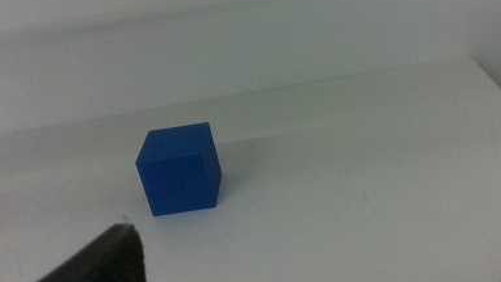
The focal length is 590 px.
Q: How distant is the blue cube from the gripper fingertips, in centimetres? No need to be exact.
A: The gap is 34 cm.
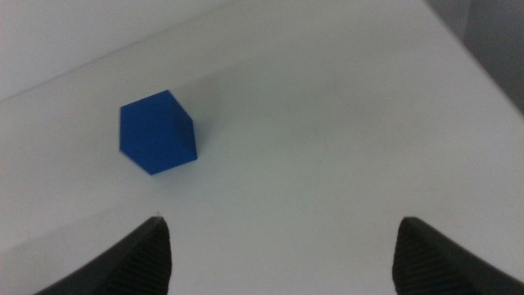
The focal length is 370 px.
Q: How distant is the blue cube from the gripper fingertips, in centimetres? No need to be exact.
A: The gap is 24 cm.
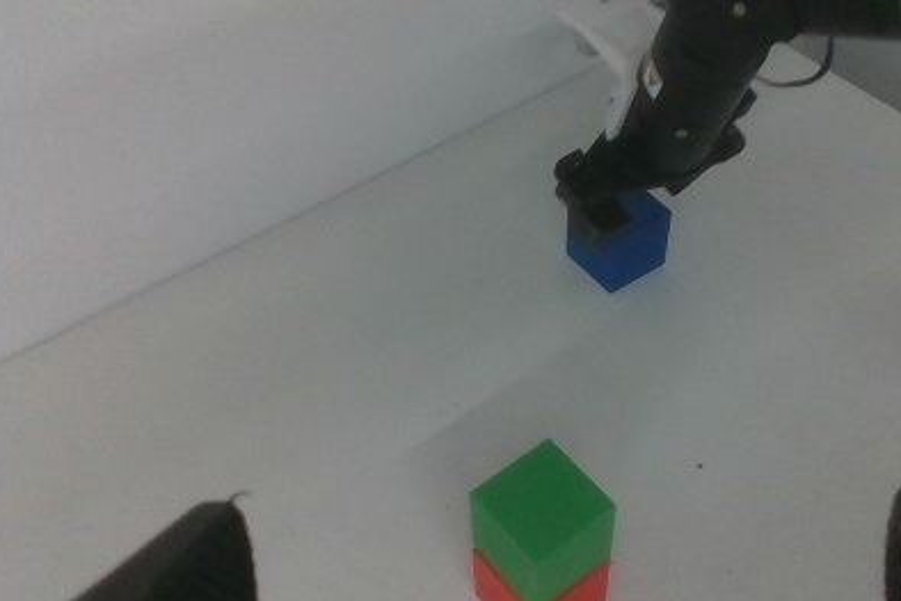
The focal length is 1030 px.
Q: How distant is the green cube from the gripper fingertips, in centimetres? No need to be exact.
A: The gap is 36 cm.
